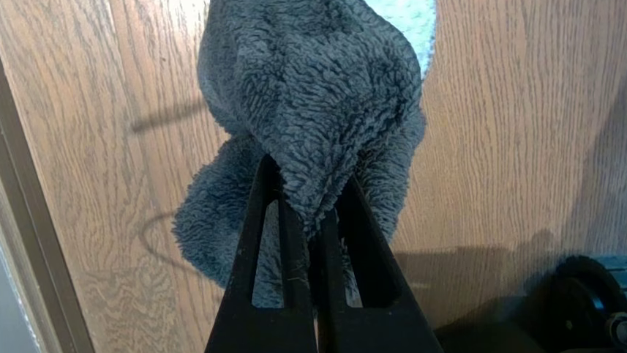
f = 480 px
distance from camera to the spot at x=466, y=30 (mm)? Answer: From the viewpoint of this photo, the spot at x=466, y=30 is 477 millimetres away.
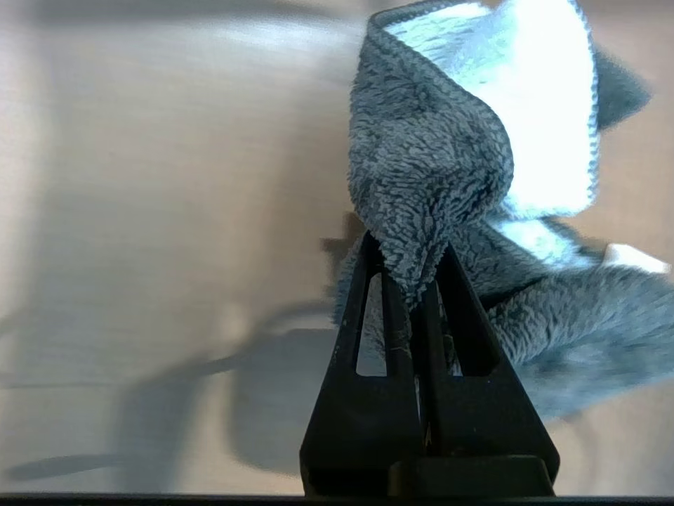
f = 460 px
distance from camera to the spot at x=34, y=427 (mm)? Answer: From the viewpoint of this photo, the spot at x=34, y=427 is 231 millimetres away.
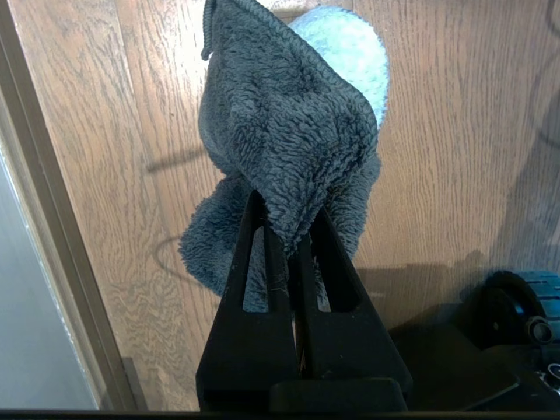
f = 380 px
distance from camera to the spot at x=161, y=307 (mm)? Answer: From the viewpoint of this photo, the spot at x=161, y=307 is 577 millimetres away.
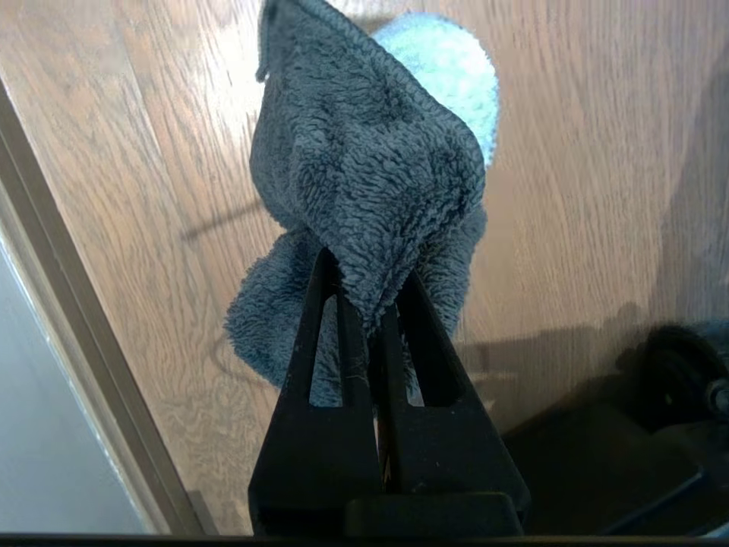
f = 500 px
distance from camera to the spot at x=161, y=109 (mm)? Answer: From the viewpoint of this photo, the spot at x=161, y=109 is 445 millimetres away.
